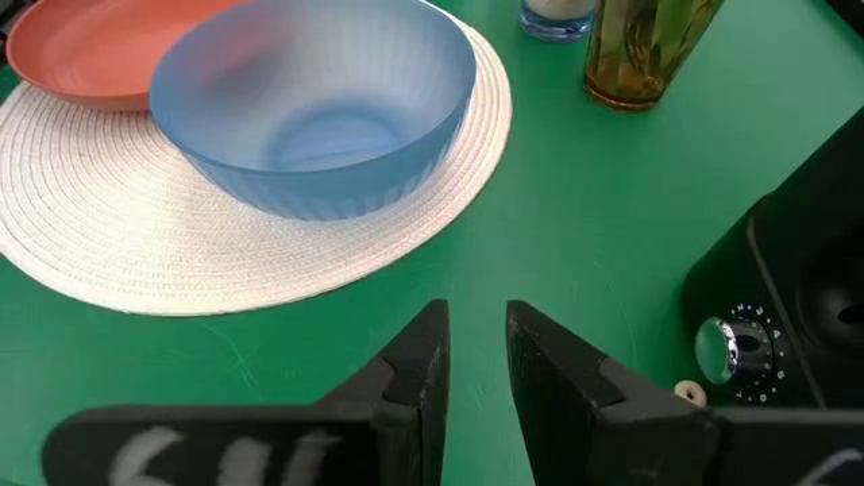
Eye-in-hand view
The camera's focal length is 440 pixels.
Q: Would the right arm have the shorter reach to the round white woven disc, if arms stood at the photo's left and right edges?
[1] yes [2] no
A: [2] no
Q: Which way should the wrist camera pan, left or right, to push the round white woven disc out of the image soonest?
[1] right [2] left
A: [1] right
